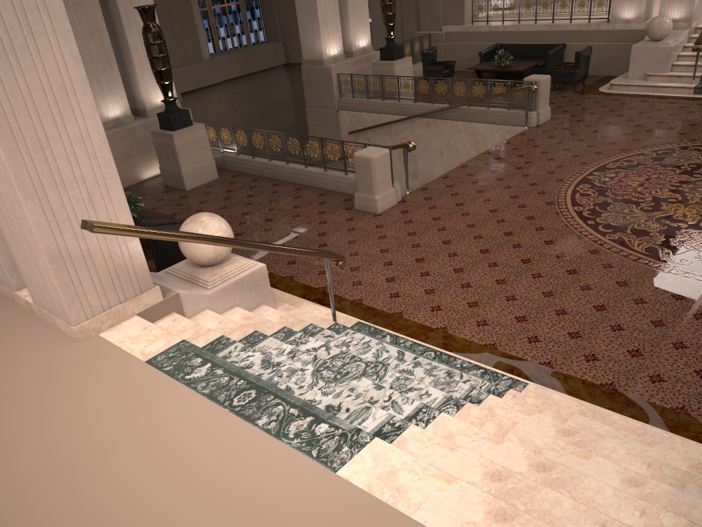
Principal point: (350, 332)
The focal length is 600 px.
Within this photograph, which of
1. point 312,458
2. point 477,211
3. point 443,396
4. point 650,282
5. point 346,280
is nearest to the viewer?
point 312,458

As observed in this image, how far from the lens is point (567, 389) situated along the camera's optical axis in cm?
494

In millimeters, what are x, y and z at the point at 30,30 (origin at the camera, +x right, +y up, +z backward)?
(-1951, 1839, -3677)

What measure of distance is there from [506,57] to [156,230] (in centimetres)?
1274

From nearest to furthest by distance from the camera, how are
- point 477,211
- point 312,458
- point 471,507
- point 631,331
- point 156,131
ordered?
point 471,507
point 312,458
point 631,331
point 477,211
point 156,131

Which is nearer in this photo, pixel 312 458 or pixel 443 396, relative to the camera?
pixel 312 458

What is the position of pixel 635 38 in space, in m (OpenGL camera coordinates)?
(6.44, 6.65, -13.68)

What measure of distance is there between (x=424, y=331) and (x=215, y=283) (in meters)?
2.03

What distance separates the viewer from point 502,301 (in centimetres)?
620

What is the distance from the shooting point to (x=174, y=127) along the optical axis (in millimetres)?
10016

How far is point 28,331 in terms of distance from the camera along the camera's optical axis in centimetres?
472

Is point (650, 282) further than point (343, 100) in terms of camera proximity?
No

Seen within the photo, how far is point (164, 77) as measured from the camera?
974cm

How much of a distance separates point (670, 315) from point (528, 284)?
1401 mm

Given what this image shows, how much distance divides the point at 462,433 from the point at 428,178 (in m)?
10.7

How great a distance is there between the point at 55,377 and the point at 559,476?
329 centimetres

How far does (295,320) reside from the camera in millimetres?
5437

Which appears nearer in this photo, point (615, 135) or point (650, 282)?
point (650, 282)

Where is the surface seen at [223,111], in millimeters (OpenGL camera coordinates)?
(-4332, 7494, -20464)

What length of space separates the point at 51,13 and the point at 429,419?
3.43 m

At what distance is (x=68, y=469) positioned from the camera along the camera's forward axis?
3330 millimetres

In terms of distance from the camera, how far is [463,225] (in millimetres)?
7913

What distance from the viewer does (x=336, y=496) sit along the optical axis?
2961mm
